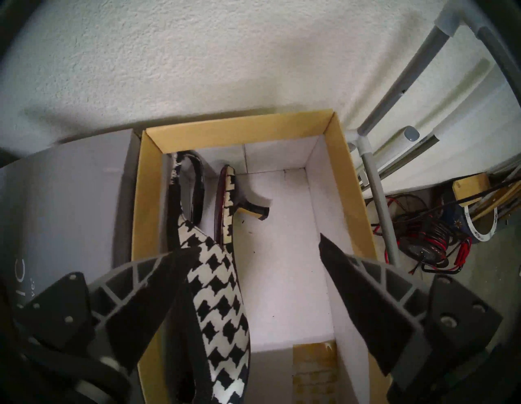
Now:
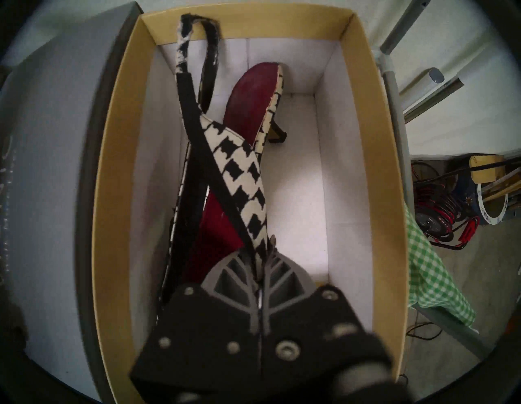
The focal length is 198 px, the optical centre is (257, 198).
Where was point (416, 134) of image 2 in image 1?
[397, 176]
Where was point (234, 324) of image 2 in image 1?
on the gripper
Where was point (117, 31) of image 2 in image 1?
[118, 165]
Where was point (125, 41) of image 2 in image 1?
[127, 174]
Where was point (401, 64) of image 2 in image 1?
[377, 129]
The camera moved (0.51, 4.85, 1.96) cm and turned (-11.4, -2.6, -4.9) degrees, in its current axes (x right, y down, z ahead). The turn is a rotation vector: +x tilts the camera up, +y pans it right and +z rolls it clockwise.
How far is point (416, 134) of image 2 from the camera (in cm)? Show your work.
Same point in image 1: (397, 176)
Lens distortion: too large to triangulate
Depth ≈ 55.7 cm
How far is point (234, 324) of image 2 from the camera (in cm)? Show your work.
Same point in image 1: it moves with the camera, so can't triangulate
Depth ≈ 6.0 cm
